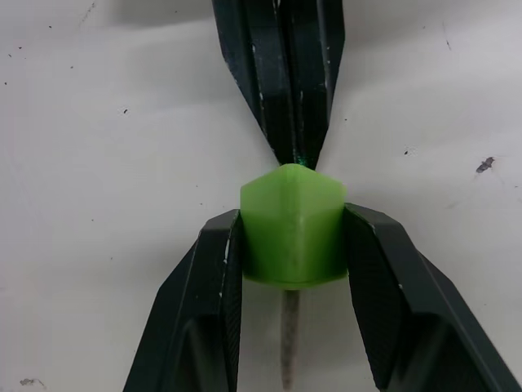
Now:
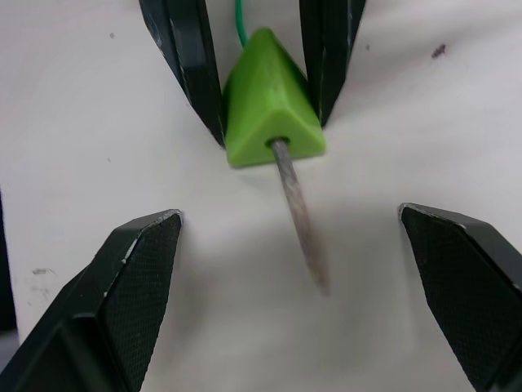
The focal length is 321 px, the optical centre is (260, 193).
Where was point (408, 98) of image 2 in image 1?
[444, 217]
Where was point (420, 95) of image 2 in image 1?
[458, 214]
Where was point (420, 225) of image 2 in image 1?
on the gripper
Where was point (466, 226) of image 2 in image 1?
on the gripper
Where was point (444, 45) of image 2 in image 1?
[490, 155]
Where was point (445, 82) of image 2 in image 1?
[488, 201]
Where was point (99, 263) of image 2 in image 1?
on the gripper
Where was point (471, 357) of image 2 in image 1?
on the gripper
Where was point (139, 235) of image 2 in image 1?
on the gripper
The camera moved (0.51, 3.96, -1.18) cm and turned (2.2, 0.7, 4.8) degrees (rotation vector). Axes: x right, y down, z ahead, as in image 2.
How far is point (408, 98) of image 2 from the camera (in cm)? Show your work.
Match in image 1: (444, 217)
Lens distortion: small
With the camera's turn undone = (444, 217) rotated by (-2.2, -0.7, -4.8) degrees = (441, 214)
Disparity in y = 214 − 98 = 116 px
Pixels from centre = 214 − 193 = 21 px
Depth = (focal length × move down − pixels from centre × move ahead) / disparity = (321 × 3.96 − 21 × (-1.18)) / 116 = (1271.16 − (-24.78)) / 116 = 1295.94 / 116 = 11.2 cm
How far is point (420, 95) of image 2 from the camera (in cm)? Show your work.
Match in image 1: (458, 214)
Lens distortion: small
With the camera's turn undone = (458, 214) rotated by (-2.2, -0.7, -4.8) degrees = (455, 210)
Disparity in y = 210 − 95 = 115 px
Pixels from centre = 210 − 193 = 17 px
Depth = (focal length × move down − pixels from centre × move ahead) / disparity = (321 × 3.96 − 17 × (-1.18)) / 115 = (1271.16 − (-20.06)) / 115 = 1291.22 / 115 = 11.2 cm
